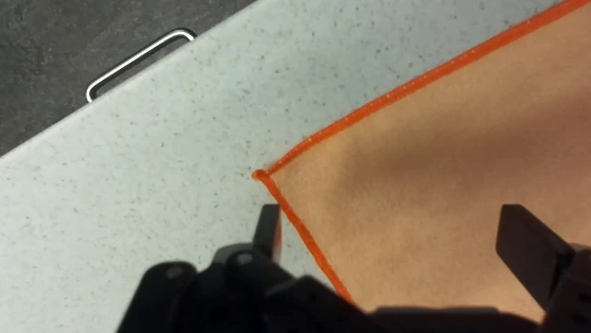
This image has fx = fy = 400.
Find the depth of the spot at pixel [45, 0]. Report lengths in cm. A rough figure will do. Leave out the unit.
113
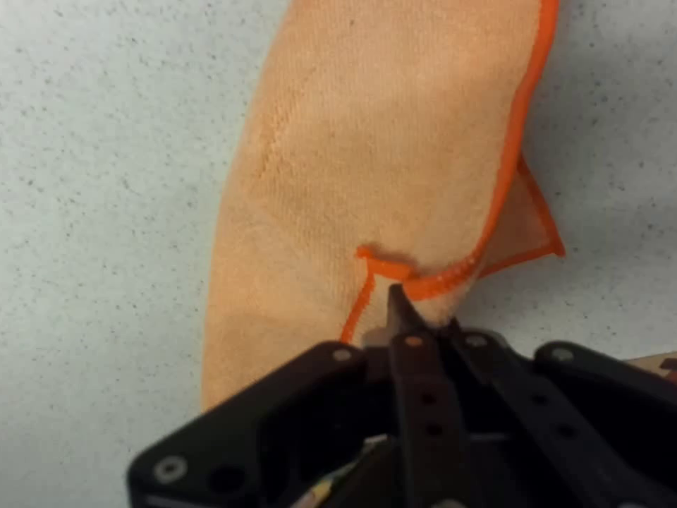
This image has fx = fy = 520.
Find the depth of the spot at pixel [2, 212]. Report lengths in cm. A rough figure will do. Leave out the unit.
27
